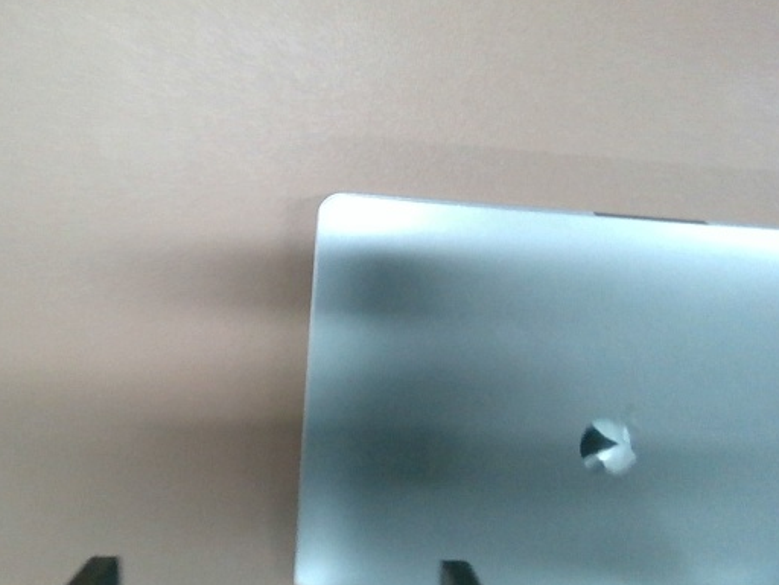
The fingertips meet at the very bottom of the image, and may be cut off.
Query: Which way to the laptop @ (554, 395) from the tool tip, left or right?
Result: Looks like right.
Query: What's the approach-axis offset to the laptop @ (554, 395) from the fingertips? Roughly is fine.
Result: 13 cm forward.
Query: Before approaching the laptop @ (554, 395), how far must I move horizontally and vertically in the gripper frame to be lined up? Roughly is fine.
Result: Shift 13 cm right and 3 cm up.
